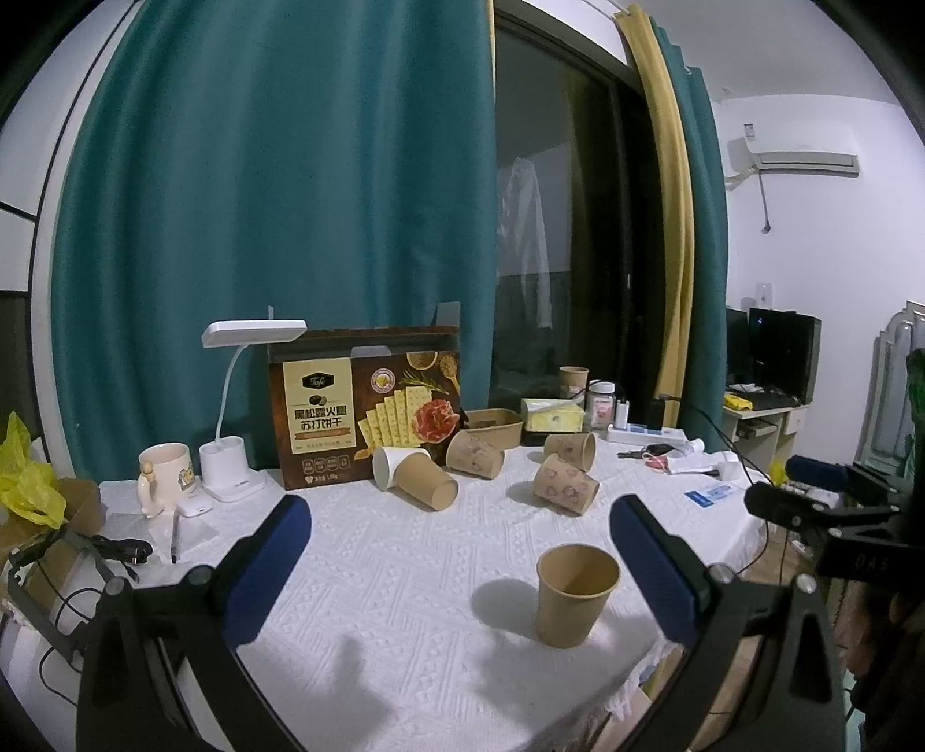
With the printed cup at pixel x=560, y=484 as the destination, does the plain brown paper cup at pixel x=579, y=575 travel closer to the camera or farther from the camera? Answer: Farther
In this gripper camera view, is the printed cup at pixel x=560, y=484 too wide to fit between fingers that open to 3.8 centimeters? Answer: Yep
